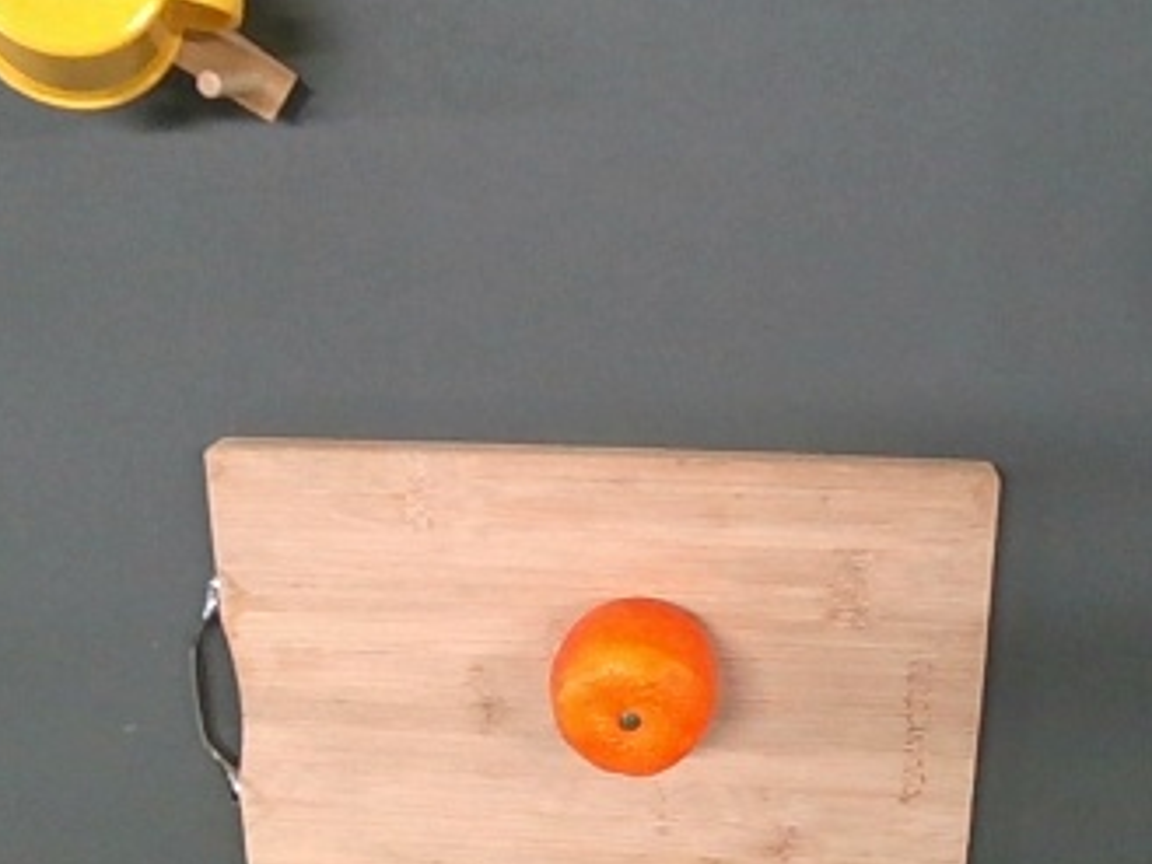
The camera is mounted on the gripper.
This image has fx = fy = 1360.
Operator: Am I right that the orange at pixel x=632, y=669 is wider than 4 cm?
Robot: Yes.
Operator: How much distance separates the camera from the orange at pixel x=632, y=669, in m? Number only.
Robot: 0.53
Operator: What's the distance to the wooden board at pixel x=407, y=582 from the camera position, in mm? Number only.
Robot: 581
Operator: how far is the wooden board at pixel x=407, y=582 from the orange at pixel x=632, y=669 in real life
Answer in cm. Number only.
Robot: 12
